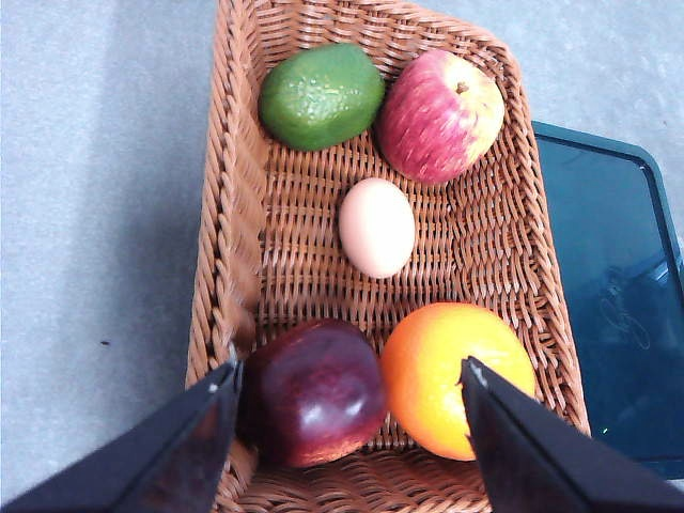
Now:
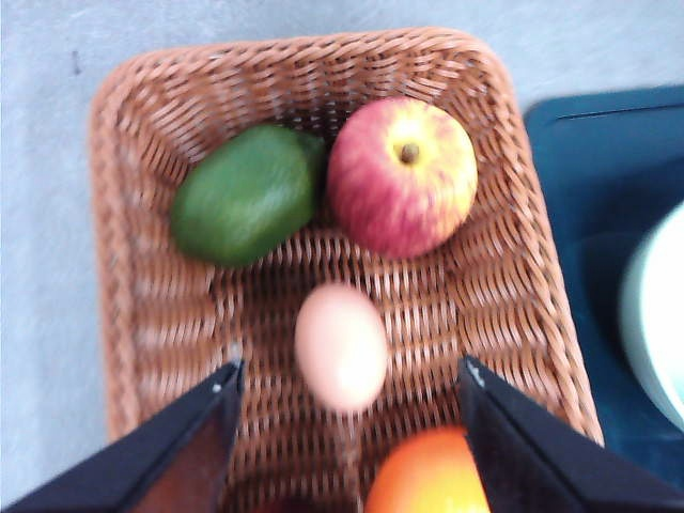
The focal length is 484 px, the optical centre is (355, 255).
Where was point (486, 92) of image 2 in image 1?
[505, 79]
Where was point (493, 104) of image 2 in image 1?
[509, 86]
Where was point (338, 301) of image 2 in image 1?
[384, 190]
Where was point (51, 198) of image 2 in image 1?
[124, 62]
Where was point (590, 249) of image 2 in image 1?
hidden
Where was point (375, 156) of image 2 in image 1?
[442, 78]
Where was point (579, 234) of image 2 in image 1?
hidden
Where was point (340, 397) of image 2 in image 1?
[379, 260]
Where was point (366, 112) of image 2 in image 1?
[434, 52]
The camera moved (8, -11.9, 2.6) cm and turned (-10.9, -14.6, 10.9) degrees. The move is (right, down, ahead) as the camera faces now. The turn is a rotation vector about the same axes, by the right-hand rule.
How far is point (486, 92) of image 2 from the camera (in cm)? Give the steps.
Same point in image 1: (505, 79)
Lens distortion: small
Corrected for the turn = (505, 79) rotated by (10.9, 14.6, -10.9) degrees = (624, -111)
Parallax in y = -111 - 92 = -203 px
Pixels from centre = -111 - 255 = -366 px
Depth = (focal length * move down - pixels from centre * move ahead) / parallax = (484 * (-11.9) - (-366) * 2.6) / (-203) = (-5759.6 - (-951.6)) / (-203) = -4808 / (-203) = 23.7 cm
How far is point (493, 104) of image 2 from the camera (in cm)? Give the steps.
Same point in image 1: (509, 86)
Lens distortion: small
Corrected for the turn = (509, 86) rotated by (10.9, 14.6, -10.9) degrees = (630, -103)
Parallax in y = -103 - 104 = -207 px
Pixels from centre = -103 - 255 = -358 px
Depth = (focal length * move down - pixels from centre * move ahead) / parallax = (484 * (-11.9) - (-358) * 2.6) / (-207) = (-5759.6 - (-930.8)) / (-207) = -4828.8 / (-207) = 23.3 cm
